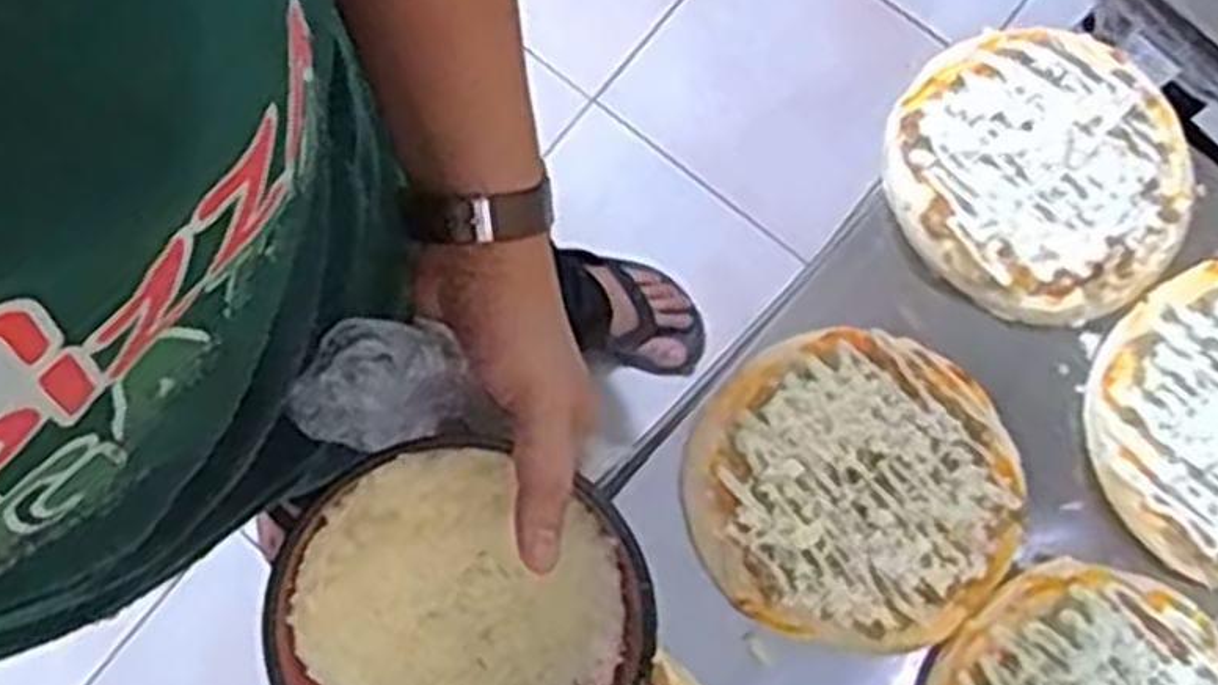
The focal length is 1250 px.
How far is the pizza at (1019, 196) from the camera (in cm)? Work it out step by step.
Edge pixels: (880, 176), (1196, 176)
True span ≈ 15.7 cm
Span in the image = 1196 − 880 = 316 px
Distance = focal length × true span ÷ span in the image = 1250 × 15.7 ÷ 316 = 62.1 cm
